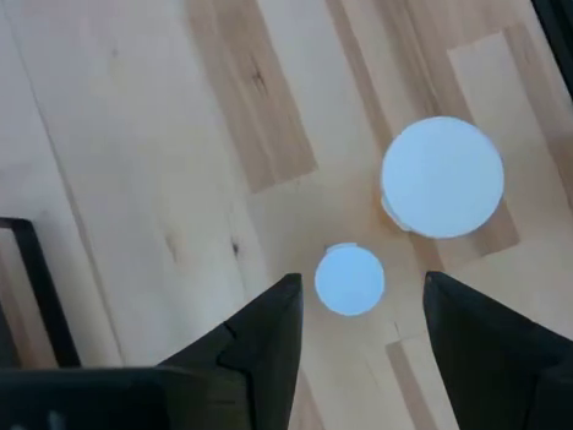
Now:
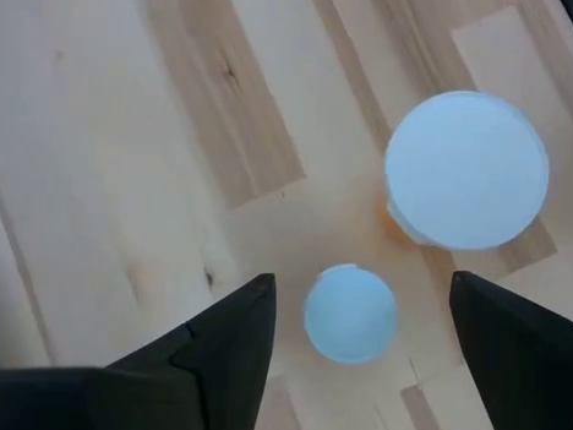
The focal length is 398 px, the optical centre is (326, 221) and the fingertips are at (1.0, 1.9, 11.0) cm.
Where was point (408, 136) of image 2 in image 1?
[400, 154]
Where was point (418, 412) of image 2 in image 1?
[398, 365]
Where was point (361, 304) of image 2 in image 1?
[358, 275]
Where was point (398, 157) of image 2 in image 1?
[392, 166]
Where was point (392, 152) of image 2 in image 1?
[389, 157]
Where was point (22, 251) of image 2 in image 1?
[83, 221]
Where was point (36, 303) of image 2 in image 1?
[93, 261]
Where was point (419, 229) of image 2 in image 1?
[404, 221]
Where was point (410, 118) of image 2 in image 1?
[403, 136]
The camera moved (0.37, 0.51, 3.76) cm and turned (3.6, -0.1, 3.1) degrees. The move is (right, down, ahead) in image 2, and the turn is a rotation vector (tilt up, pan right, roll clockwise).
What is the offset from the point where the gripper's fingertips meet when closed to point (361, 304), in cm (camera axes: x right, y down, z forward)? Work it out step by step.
Match in image 1: (358, 275)
Lens distortion: small
With the camera's turn undone = (358, 275) rotated by (-3.6, 0.1, -3.1) degrees = (363, 299)
Disparity in y = 299 - 304 = -5 px, too small to triangulate
Estimated depth ≈ 11.0 cm
Right of the camera = (x - centre x) * depth / focal length = (361 - 326) * 11.0 / 398 = 1.0 cm
Down from the camera = (y - centre y) * depth / focal length = (304 - 221) * 11.0 / 398 = 2.3 cm
From the fingertips = (right, down, depth) - fingertips = (1.0, 2.3, 11.0) - (1.0, 1.9, 11.0) = (0.0, 0.4, 0.0) cm
Between the fingers? yes
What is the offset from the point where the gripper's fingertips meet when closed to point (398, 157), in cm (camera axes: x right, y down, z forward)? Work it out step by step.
Match in image 1: (392, 166)
Lens distortion: small
With the camera's turn undone = (392, 166) rotated by (-3.6, 0.1, -3.1) degrees = (390, 188)
Disparity in y = 188 - 157 = 31 px
Pixels from centre = 188 - 221 = -33 px
Depth = (focal length * move down - pixels from centre * move ahead) / disparity = (398 * 0.51 - (-33) * 3.76) / 31 = (202.98 - (-124.08)) / 31 = 327.06 / 31 = 10.6 cm
Right of the camera = (x - centre x) * depth / focal length = (398 - 326) * 10.6 / 398 = 1.9 cm
Down from the camera = (y - centre y) * depth / focal length = (157 - 221) * 10.6 / 398 = -1.7 cm
From the fingertips = (right, down, depth) - fingertips = (1.9, -1.7, 10.6) - (1.0, 1.9, 11.0) = (0.9, -3.6, -0.4) cm
Between the fingers? no
